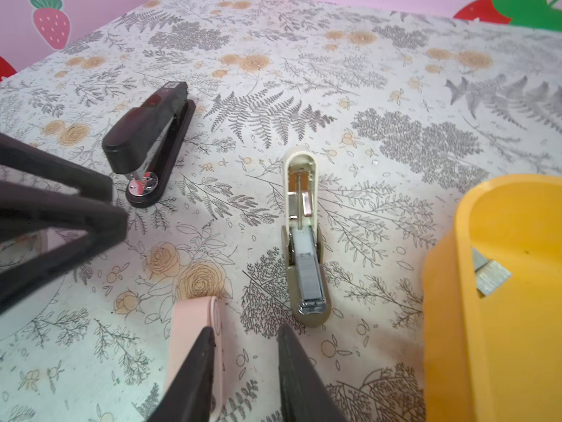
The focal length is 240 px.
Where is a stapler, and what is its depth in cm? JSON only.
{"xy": [143, 139], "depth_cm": 20.6}
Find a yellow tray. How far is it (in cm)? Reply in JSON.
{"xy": [507, 355], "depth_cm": 13.9}
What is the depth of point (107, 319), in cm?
17.7
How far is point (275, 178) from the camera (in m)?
0.234
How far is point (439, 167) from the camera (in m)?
0.223
